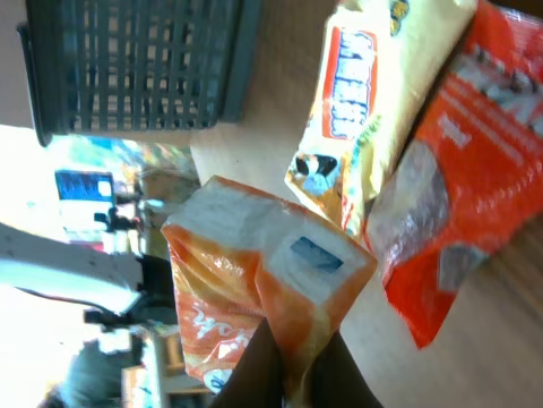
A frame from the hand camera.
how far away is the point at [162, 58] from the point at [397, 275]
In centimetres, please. 44.6 centimetres
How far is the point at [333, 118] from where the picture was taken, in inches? 10.7 inches
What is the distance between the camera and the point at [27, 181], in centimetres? 272.3 centimetres
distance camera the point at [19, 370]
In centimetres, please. 383.0 centimetres
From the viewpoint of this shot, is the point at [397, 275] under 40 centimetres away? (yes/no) yes
